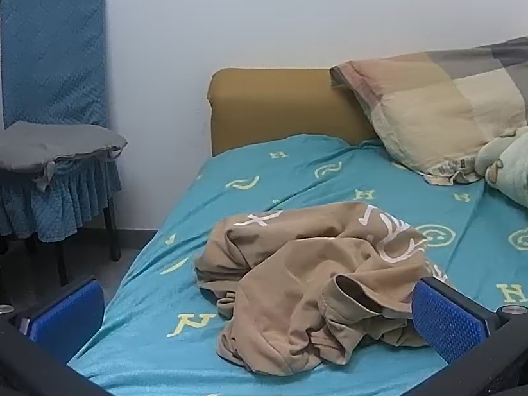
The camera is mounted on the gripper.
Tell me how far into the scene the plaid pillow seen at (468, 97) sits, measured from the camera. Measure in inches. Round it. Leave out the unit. 41
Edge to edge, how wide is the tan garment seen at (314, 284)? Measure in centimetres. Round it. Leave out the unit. 23
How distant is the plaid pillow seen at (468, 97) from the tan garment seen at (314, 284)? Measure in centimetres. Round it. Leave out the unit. 81
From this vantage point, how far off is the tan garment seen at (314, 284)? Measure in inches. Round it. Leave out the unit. 17
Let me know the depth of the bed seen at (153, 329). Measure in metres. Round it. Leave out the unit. 0.48
